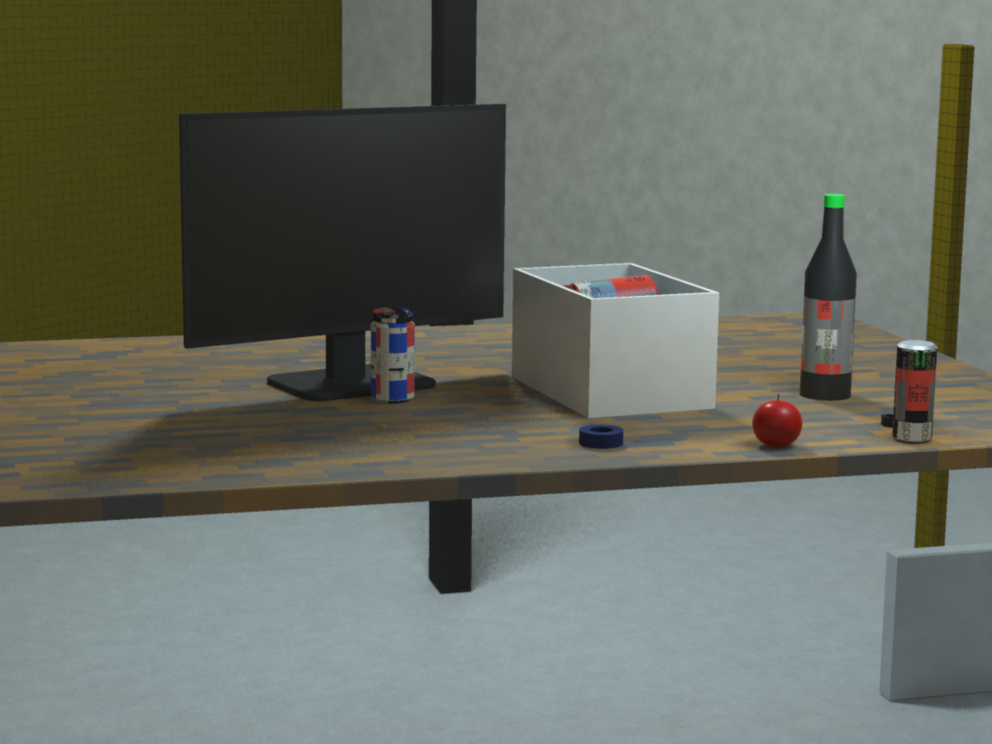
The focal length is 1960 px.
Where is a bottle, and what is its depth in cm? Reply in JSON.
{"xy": [828, 312], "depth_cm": 287.7}
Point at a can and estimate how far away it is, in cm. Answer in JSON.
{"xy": [914, 392], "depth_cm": 262.5}
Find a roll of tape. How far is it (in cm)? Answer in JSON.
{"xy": [601, 436], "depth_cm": 259.2}
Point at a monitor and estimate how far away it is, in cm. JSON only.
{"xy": [340, 228], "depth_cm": 291.3}
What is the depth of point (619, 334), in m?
2.76
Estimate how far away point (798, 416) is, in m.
2.60
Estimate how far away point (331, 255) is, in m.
2.91
